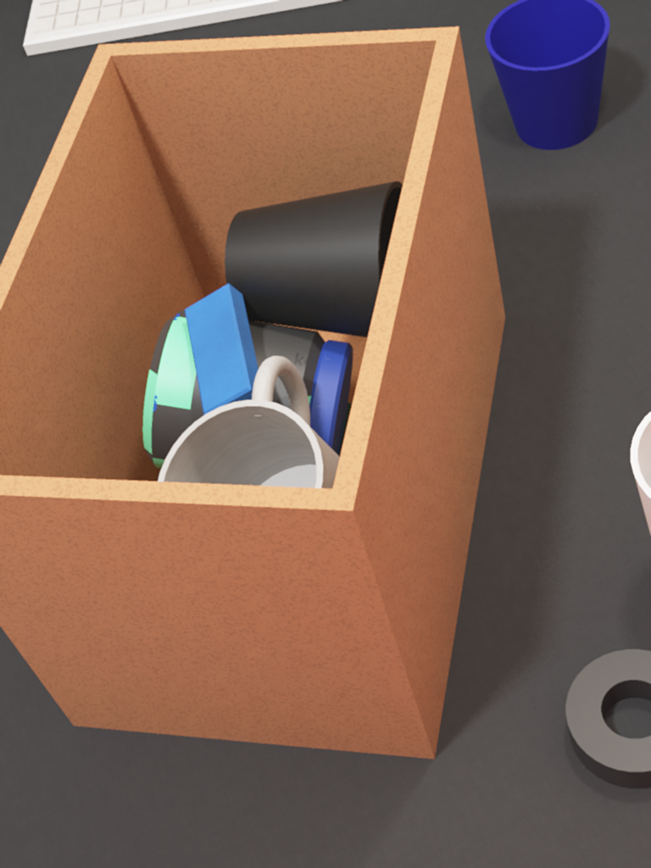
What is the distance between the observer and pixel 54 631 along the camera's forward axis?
0.701 meters

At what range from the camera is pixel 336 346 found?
0.770m

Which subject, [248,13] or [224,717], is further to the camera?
[248,13]

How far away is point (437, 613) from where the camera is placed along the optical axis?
73.0 cm

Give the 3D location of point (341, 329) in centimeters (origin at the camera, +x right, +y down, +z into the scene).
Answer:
(0.8, -5.5, 75.8)

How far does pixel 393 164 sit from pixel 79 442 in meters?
0.233

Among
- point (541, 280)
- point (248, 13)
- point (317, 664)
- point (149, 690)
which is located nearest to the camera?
point (317, 664)

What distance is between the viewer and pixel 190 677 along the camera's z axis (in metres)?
0.713

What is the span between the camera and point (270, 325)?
30.60 inches

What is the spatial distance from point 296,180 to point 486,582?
0.832 ft

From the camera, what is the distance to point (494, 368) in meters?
0.874

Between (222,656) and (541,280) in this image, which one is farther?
(541,280)

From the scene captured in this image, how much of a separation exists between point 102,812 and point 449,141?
387 millimetres

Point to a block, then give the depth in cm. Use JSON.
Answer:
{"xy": [222, 348], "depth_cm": 73.2}

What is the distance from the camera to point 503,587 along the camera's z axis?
2.582 feet

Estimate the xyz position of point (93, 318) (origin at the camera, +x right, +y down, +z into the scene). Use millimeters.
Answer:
(-124, -62, 775)

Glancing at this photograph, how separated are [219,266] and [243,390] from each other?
21.3cm

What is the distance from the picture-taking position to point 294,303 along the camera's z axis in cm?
75.2
